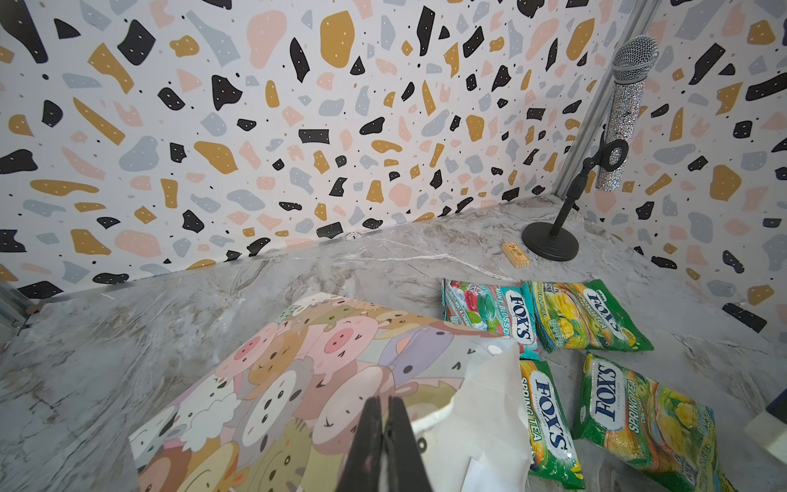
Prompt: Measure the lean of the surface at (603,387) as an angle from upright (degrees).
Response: 73°

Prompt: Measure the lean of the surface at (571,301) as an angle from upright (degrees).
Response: 82°

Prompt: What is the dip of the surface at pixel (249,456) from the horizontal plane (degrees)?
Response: 38°

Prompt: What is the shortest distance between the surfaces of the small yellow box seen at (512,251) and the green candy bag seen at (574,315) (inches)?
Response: 2.9 inches

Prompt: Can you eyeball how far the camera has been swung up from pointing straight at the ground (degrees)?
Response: 50°

